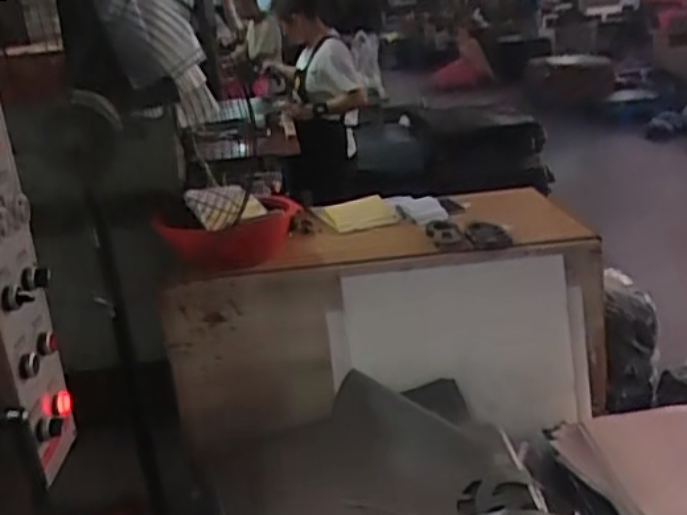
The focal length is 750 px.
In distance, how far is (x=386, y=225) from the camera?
8.846ft

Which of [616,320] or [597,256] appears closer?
[597,256]

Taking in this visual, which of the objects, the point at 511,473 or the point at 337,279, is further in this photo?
the point at 337,279

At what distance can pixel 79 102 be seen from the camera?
1490 mm

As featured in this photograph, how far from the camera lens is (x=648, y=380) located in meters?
2.75

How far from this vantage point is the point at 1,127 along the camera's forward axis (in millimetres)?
896

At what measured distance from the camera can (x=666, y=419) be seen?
2.04 meters

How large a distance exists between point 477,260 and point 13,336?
159.4 centimetres

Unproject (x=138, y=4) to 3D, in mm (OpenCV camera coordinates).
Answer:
(-484, -596, 1756)

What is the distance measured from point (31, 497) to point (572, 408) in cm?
183.7

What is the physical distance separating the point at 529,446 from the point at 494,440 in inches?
10.95

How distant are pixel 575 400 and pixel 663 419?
31.0 cm

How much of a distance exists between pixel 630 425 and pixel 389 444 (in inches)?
27.04

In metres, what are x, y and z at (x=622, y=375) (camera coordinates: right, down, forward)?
(0.982, 0.416, 2.662)

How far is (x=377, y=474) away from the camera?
5.597 feet

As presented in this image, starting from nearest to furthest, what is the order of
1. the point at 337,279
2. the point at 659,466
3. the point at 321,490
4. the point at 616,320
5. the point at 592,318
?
the point at 321,490
the point at 659,466
the point at 337,279
the point at 592,318
the point at 616,320

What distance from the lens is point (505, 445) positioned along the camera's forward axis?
5.854 ft

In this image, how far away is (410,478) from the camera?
66.06 inches

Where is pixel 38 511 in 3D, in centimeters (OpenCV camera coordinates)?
(-33.7, 28.1, 82.2)

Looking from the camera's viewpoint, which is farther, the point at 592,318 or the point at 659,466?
the point at 592,318

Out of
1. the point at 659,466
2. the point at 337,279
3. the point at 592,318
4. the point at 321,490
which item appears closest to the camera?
the point at 321,490

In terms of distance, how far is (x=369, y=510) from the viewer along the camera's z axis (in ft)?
5.15

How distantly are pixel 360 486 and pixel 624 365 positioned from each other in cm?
135.7
